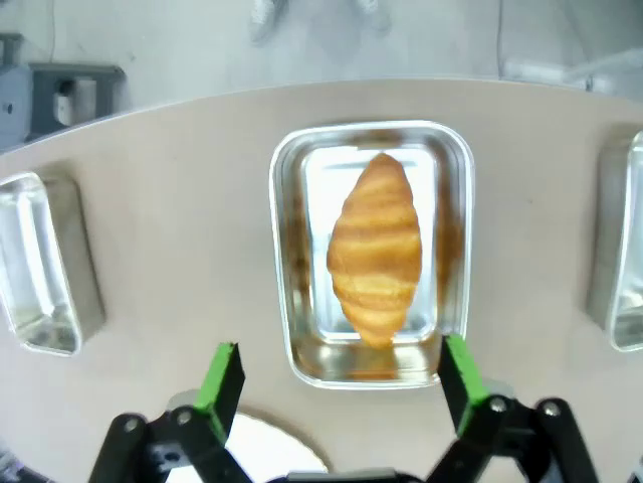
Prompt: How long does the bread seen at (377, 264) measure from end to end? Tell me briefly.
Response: 13.8 centimetres.

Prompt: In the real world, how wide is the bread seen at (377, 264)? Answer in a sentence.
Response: My estimate is 6.3 centimetres.

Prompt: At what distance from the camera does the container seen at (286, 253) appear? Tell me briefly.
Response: Maybe 24.0 centimetres.

